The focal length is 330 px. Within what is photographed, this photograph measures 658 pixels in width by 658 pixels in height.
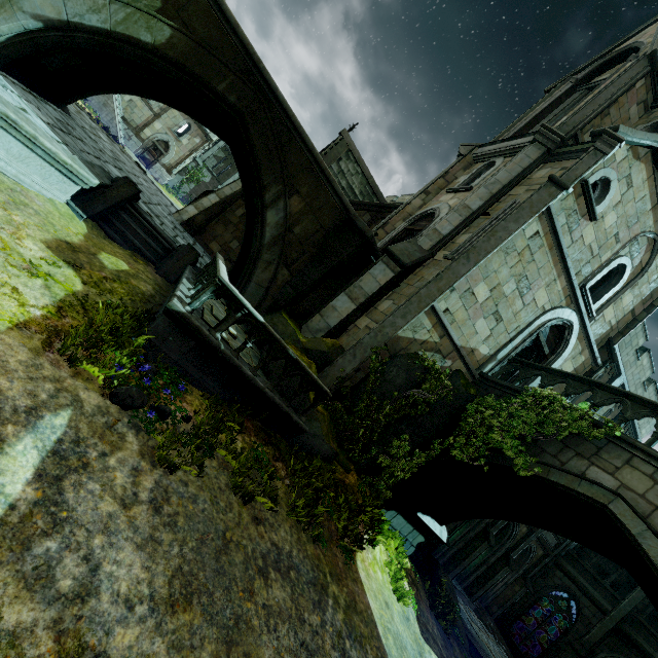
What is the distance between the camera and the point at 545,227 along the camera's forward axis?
32.9 ft

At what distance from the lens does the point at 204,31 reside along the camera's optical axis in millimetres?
7953

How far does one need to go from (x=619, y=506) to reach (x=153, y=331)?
983 cm

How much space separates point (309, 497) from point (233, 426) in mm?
2141

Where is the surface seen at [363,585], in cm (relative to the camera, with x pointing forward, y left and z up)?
(661, -69, -515)

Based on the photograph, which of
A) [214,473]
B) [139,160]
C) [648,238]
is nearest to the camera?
[214,473]

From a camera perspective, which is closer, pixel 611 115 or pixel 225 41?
pixel 225 41

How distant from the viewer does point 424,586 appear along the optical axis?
38.4 ft

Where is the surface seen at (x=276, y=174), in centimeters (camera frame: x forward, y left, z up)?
(933, 150, 439)

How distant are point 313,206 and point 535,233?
6.80 meters

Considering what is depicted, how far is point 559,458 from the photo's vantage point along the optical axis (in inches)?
315

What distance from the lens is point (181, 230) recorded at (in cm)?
1419

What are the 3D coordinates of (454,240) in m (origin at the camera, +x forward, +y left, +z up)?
(11.82, -4.52, 3.20)

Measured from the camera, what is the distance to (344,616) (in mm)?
5445

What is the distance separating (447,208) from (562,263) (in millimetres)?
4561

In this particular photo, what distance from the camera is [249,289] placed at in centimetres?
1012

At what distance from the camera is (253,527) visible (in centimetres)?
505

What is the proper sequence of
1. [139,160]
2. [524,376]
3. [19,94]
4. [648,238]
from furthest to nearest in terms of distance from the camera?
[139,160], [648,238], [524,376], [19,94]

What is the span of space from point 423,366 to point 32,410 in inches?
324

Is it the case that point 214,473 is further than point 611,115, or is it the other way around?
point 611,115

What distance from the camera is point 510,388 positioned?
996 centimetres

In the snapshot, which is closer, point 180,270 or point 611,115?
point 180,270

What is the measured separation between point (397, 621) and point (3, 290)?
9.56 m
